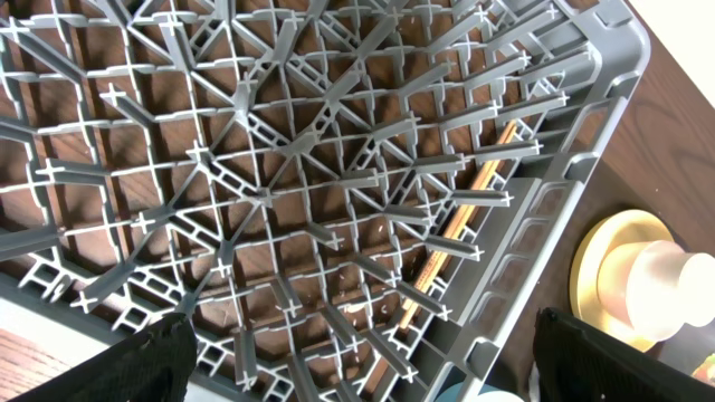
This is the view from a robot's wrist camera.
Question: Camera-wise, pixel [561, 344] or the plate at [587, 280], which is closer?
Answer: Pixel [561, 344], it seems.

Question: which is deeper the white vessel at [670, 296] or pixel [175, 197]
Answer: The white vessel at [670, 296], I'd say.

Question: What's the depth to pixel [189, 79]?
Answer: Pixel [189, 79] sits about 28.3 centimetres away.

